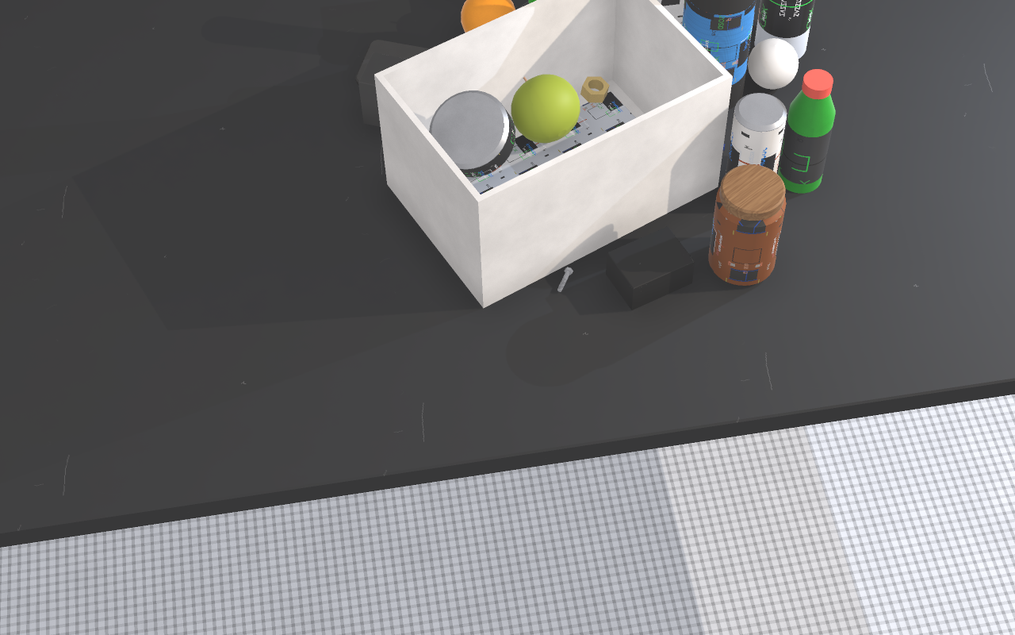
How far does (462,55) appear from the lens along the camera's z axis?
1.691 meters

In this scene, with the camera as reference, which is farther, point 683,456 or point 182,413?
point 683,456

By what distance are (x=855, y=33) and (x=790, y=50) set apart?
0.425 feet

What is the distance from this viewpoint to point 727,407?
160.7 cm

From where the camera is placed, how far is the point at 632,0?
173.5 centimetres

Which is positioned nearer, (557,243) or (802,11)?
(557,243)

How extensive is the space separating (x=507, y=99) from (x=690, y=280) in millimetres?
291

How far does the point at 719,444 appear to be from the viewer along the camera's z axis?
2356 mm

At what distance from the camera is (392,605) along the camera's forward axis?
221.5 centimetres

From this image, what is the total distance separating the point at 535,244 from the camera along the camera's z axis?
1.654 meters

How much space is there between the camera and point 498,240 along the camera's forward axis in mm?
1610

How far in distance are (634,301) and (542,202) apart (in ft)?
0.488

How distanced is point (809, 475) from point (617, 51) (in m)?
0.784

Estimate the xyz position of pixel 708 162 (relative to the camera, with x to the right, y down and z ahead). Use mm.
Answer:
(213, -164, 1727)

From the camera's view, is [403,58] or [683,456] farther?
[683,456]

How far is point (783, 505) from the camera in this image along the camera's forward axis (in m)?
2.295

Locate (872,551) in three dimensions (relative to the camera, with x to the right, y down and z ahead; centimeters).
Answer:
(50.4, 32.2, 225.0)

